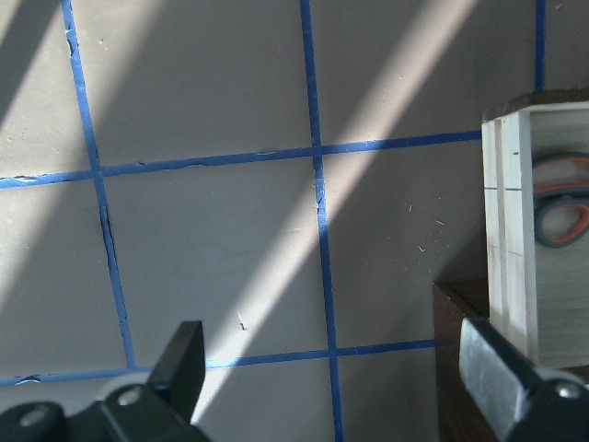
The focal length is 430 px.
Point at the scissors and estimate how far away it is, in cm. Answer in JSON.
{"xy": [565, 193], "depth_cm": 34.9}
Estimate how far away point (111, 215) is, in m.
0.47
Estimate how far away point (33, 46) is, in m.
0.43
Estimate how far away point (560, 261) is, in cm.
35.9
